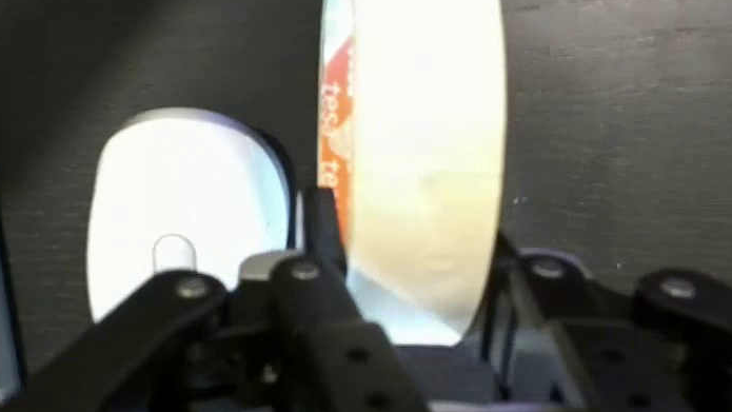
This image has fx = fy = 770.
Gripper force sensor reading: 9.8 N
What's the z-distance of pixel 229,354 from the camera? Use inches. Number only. 4.6
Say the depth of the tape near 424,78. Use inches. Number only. 5.5
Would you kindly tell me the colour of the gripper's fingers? The gripper's fingers are black.
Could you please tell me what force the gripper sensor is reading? The gripper force sensor is reading 9.8 N.
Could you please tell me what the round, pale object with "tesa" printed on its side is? It is a roll of tape.
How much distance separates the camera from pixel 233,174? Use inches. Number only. 8.6
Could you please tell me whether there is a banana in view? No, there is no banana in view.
